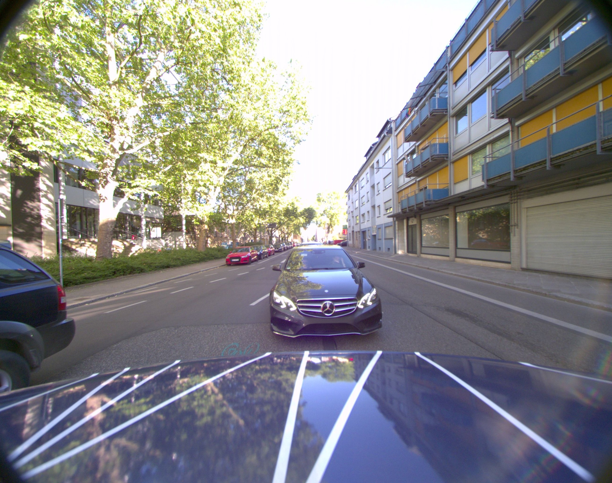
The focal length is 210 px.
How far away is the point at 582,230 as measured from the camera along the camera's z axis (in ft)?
22.6

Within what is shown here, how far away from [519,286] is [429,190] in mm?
7622

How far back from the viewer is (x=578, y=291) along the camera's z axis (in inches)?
241

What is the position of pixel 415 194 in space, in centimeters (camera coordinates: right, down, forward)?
(883, -403, 1755)

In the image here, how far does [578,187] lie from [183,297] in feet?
44.0

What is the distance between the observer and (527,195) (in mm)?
8572

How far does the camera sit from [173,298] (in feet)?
23.3

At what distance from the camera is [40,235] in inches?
526

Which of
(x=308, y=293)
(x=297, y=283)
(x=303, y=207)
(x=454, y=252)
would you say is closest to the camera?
(x=308, y=293)

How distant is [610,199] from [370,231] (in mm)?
24278

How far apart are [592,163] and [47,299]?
11643mm

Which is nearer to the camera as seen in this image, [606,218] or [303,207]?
[606,218]

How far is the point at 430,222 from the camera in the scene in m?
16.8

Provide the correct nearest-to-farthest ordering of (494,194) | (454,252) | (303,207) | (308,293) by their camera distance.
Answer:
(308,293), (494,194), (454,252), (303,207)

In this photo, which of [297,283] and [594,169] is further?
[594,169]

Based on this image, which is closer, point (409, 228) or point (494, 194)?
point (494, 194)

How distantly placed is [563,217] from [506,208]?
9.41 ft

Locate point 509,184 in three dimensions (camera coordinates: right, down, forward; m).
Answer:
(7.54, -2.20, 8.01)

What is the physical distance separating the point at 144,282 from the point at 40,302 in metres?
9.10

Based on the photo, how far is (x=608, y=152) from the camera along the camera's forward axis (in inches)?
206

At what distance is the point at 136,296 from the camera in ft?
25.3

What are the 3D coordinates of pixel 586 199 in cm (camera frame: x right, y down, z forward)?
(877, -139, 675)

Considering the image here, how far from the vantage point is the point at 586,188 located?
262 inches
